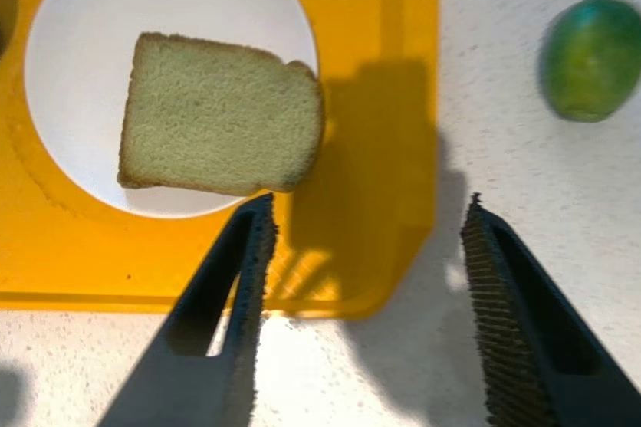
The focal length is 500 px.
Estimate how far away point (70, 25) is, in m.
0.342
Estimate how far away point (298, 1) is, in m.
0.344
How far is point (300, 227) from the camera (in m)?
0.365
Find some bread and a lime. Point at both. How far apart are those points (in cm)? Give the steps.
Bread: pixel (222, 126), depth: about 33.1 cm
Lime: pixel (593, 50), depth: about 31.7 cm
Difference across the image: about 24.7 cm
Depth difference = 33.1 - 31.7 = 1.4 cm
Distance = sqrt(difference across the image^2 + depth difference^2) = sqrt(24.7^2 + 1.4^2) = 24.7 cm
